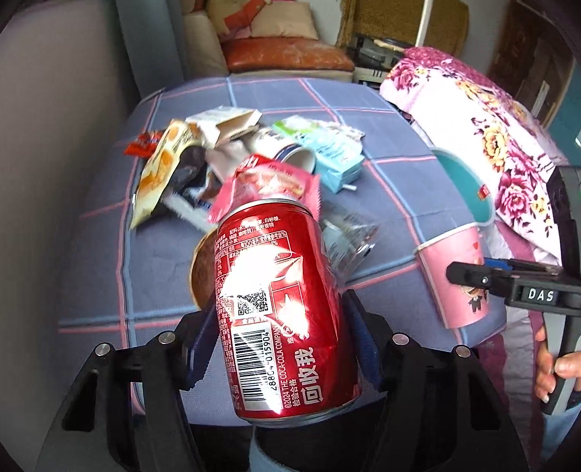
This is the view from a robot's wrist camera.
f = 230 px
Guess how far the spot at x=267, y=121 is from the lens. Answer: 34.1 cm
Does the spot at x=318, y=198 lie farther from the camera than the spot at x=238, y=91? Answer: nope
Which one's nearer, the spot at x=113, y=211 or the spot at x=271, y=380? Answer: the spot at x=271, y=380
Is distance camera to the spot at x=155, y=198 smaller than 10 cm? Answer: nope
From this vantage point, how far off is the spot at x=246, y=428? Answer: 14.3 cm
